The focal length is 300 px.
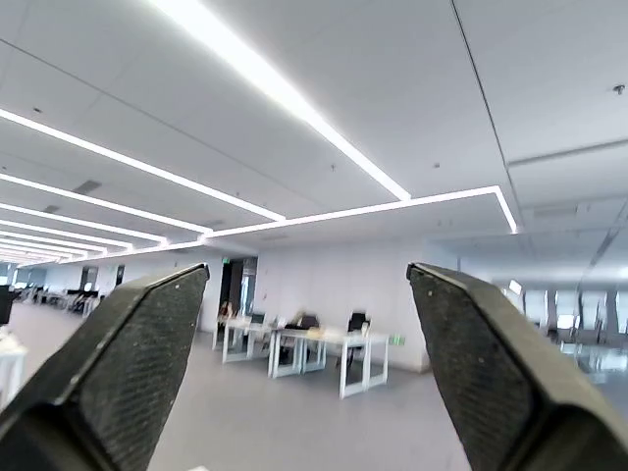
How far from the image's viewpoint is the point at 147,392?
6.6 cm

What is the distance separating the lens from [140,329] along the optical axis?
64 mm

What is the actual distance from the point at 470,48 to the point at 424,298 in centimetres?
192.1

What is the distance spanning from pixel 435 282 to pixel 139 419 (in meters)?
0.078

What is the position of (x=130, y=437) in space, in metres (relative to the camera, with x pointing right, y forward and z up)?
(-0.037, 0.061, -0.037)

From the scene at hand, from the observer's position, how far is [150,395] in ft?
0.218

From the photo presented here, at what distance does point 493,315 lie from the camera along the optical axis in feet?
0.202

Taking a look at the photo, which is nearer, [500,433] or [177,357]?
[500,433]

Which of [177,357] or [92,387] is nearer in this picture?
[92,387]

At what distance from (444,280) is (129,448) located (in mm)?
80

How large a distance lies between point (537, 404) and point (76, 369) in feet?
0.258

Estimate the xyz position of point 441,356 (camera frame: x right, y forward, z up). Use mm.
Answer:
(34, 77, -26)

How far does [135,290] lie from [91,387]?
0.068 ft

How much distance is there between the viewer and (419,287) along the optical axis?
93 mm

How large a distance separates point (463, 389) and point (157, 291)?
0.074 meters

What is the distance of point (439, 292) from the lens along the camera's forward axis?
0.079 meters

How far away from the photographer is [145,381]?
0.214 ft

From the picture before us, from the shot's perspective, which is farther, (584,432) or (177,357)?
(177,357)

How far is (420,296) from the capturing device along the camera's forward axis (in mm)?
92

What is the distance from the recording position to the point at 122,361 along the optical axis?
0.193 feet

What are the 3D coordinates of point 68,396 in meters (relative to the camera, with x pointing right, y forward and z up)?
(-0.039, 0.048, -0.023)
